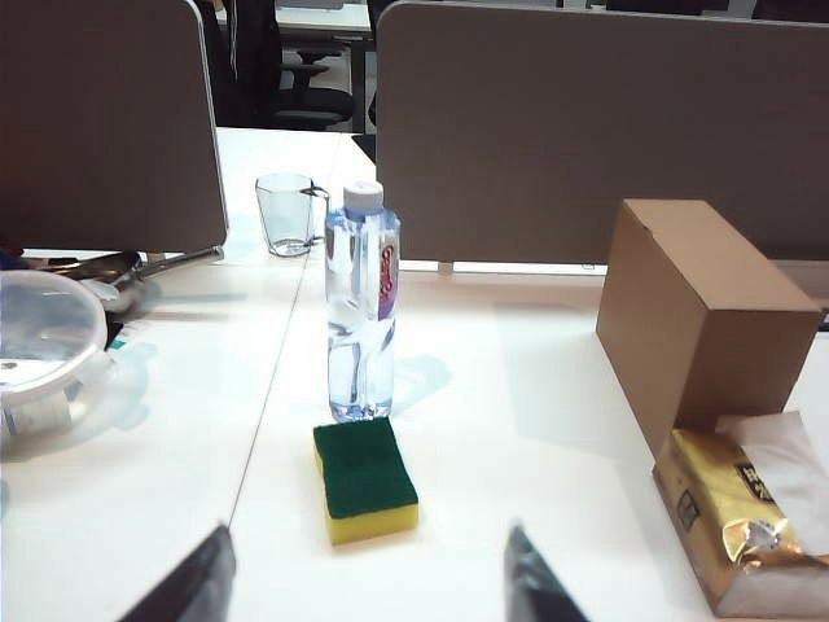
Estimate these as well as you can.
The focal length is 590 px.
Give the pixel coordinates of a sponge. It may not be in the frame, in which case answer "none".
(365, 480)

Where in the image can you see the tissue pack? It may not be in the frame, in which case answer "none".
(744, 531)

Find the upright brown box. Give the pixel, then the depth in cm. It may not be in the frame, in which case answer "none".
(700, 319), 46.0cm

